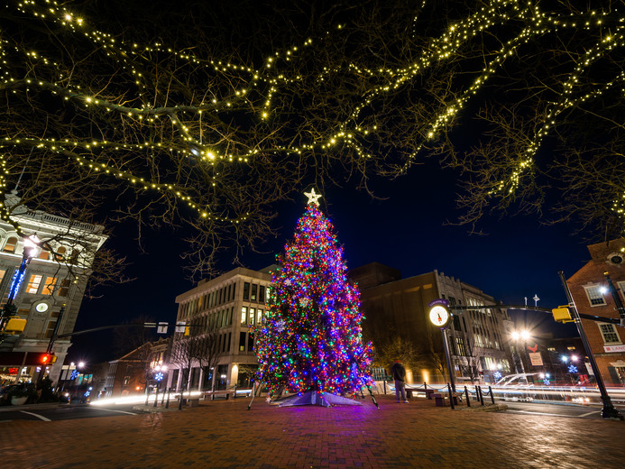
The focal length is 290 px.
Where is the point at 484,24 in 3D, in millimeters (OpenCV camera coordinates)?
(3293, -3999, 5495)

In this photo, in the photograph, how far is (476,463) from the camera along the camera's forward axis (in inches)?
169

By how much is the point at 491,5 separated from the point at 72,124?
29.4 feet

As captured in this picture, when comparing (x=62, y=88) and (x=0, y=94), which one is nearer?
(x=62, y=88)

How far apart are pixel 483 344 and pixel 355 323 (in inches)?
2035

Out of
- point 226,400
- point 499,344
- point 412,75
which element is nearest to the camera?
point 412,75

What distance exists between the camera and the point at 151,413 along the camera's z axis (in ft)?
41.8

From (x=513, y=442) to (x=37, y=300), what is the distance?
133 ft

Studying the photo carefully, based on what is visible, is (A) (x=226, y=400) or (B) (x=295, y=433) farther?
(A) (x=226, y=400)

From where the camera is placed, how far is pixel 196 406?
15247 mm

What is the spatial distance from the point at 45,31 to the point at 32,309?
117 feet

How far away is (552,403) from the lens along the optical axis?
46.5ft

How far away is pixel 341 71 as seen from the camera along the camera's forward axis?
686cm

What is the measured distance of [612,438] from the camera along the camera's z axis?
19.2 feet

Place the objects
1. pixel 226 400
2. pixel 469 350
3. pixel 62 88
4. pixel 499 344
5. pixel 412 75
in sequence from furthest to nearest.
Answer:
pixel 499 344 → pixel 469 350 → pixel 226 400 → pixel 412 75 → pixel 62 88

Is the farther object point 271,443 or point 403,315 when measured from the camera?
point 403,315

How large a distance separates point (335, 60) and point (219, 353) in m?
41.2

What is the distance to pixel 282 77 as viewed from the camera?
19.5 feet

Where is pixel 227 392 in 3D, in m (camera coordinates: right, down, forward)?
(-6.47, 12.14, 22.35)

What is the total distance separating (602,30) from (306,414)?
12113 mm

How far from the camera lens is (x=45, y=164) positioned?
713 cm

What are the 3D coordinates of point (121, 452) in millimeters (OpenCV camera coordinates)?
(-3487, 3981, 5348)

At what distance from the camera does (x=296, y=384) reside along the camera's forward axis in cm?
1263
